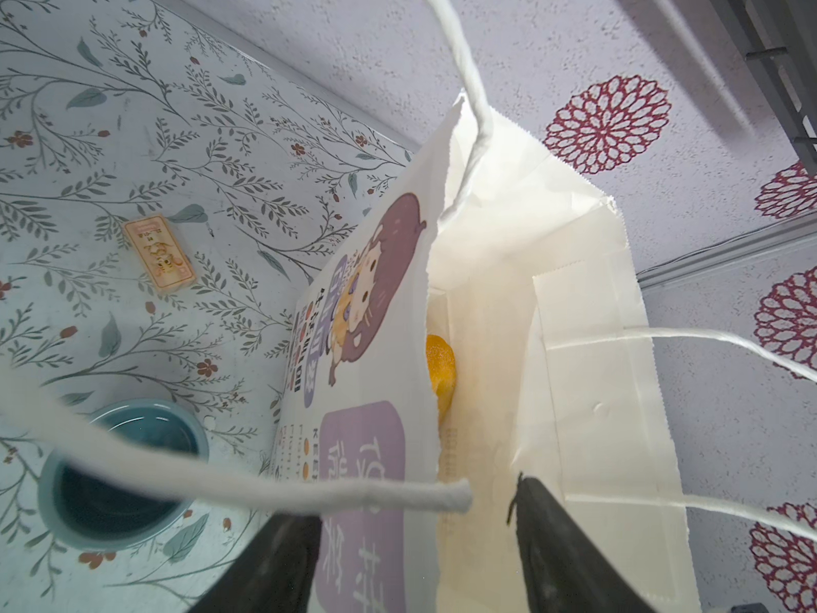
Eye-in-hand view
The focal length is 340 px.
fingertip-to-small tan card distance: 30.0 centimetres.
